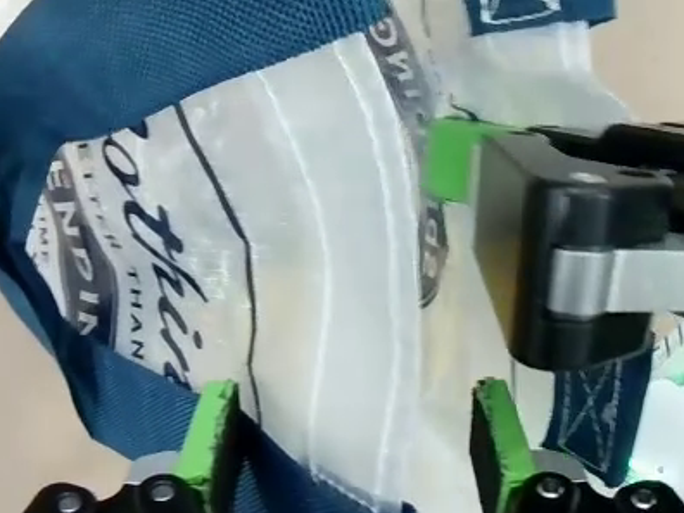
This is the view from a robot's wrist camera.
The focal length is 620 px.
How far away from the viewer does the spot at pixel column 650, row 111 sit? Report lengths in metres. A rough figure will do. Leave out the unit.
0.52
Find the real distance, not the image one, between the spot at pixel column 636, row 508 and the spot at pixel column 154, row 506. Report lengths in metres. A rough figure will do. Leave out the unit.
0.08
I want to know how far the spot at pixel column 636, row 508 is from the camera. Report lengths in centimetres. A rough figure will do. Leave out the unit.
9
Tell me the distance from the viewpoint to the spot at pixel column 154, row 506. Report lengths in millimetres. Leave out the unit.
93
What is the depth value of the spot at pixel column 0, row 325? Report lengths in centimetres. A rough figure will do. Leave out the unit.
35
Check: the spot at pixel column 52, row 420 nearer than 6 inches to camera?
no
